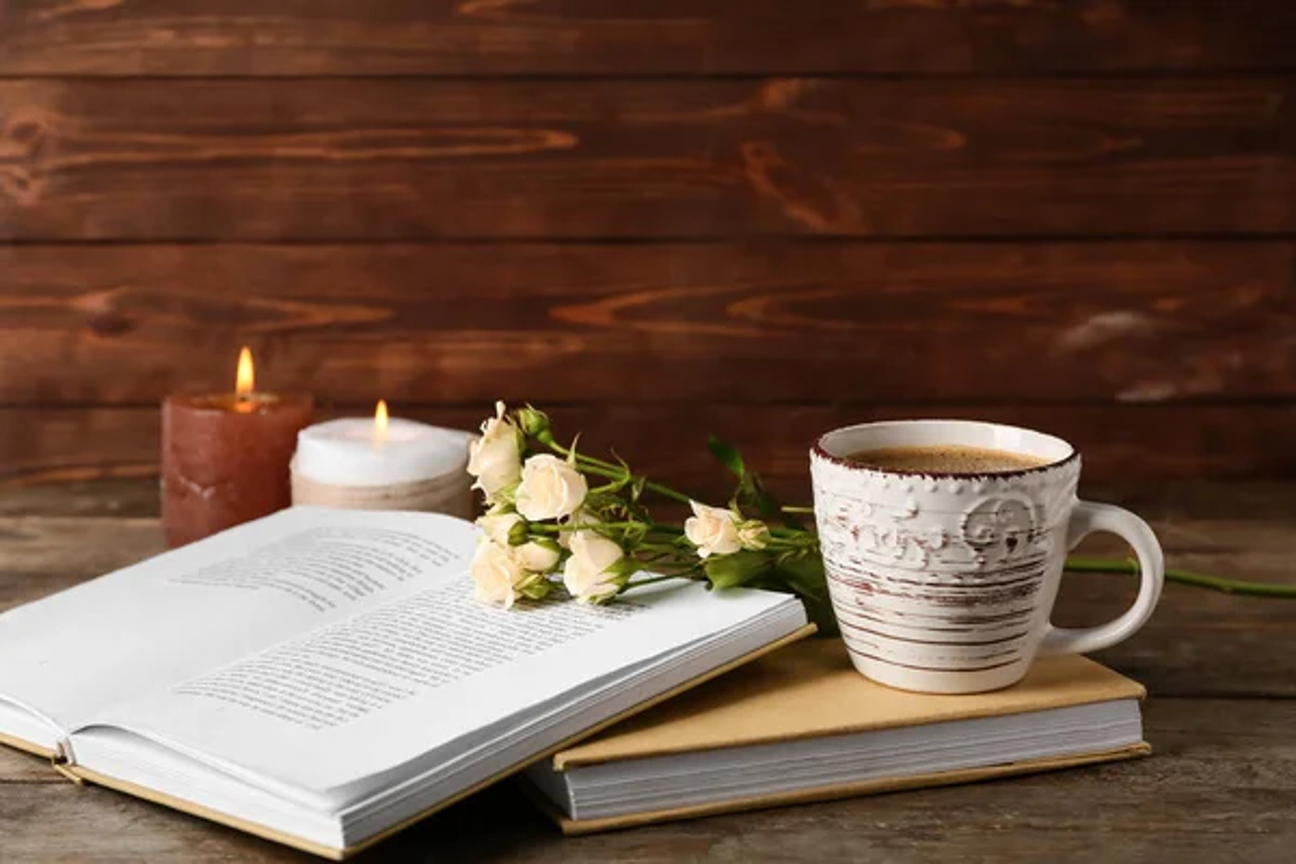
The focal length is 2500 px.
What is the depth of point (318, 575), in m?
1.01
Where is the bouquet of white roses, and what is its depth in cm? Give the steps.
Location: (621, 525)
Edge pixels: (474, 487), (819, 560)
Apparent size = sqrt((819 - 474)**2 + (560 - 487)**2) = 353 px
Physical size ~ 13.5 cm
Distance from the camera = focal length * physical size / apparent size = 2500 * 13.5 / 353 = 95.6 cm
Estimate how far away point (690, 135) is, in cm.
140.0
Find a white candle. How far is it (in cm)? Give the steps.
Location: (379, 452)
Edge pixels: (297, 452), (467, 450)
Apparent size = sqrt((467 - 297)**2 + (452 - 450)**2) = 170 px
Physical size ~ 7.9 cm
Distance from the camera = focal length * physical size / apparent size = 2500 * 7.9 / 170 = 116.2 cm
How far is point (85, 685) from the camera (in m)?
0.91
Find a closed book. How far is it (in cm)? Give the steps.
Location: (832, 739)
Edge pixels: (525, 778), (1139, 705)
Apparent size = sqrt((1139 - 525)**2 + (778 - 705)**2) = 618 px
Physical size ~ 21.7 cm
Distance from the camera = focal length * physical size / apparent size = 2500 * 21.7 / 618 = 87.8 cm
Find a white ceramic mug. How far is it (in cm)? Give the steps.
Location: (962, 556)
Edge pixels: (819, 530), (1156, 595)
Apparent size = sqrt((1156 - 819)**2 + (595 - 530)**2) = 343 px
Physical size ~ 12.2 cm
Distance from the camera = focal length * physical size / apparent size = 2500 * 12.2 / 343 = 88.9 cm
